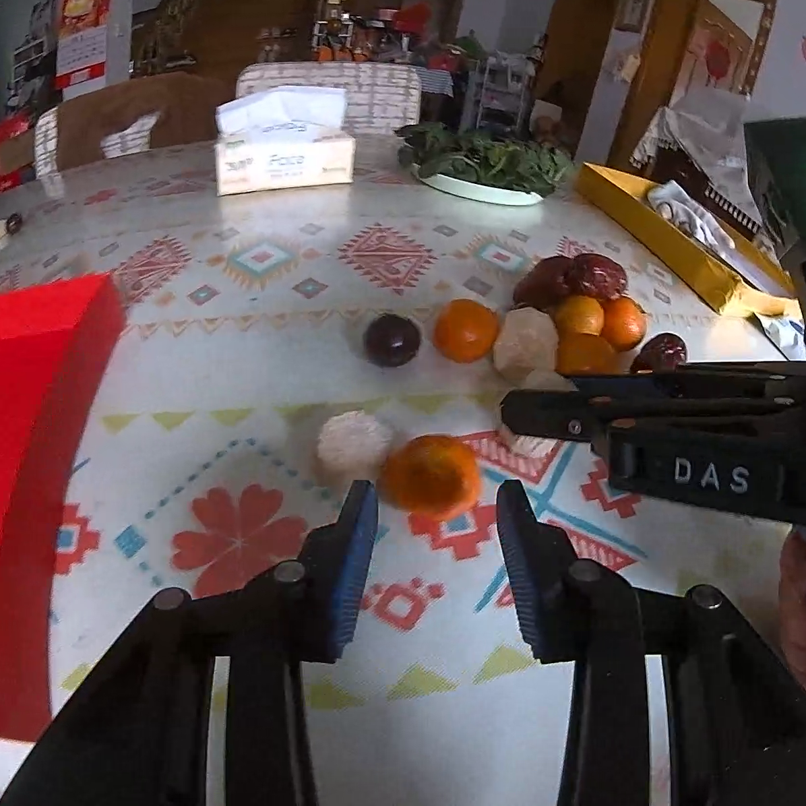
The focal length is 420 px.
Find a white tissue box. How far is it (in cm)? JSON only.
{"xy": [246, 165], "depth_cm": 32.2}
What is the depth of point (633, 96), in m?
2.062
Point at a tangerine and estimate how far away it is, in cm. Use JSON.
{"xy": [625, 321], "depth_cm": 23.4}
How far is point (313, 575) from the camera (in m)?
0.074
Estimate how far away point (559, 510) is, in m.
0.166
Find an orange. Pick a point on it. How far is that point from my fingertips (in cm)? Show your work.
Where the fingertips would meet: at (437, 491), depth ≈ 13.1 cm
Orange: at (468, 329), depth ≈ 20.4 cm
Ahead = object depth - fingertip depth = 20.4 - 13.1 = 7.3 cm
Right of the fingertips ≈ 1.5 cm
Down from the fingertips ≈ -6.1 cm
Total distance = √(ahead² + right² + down²) = √(7.3² + 1.5² + (-6.1)²) = 9.6 cm
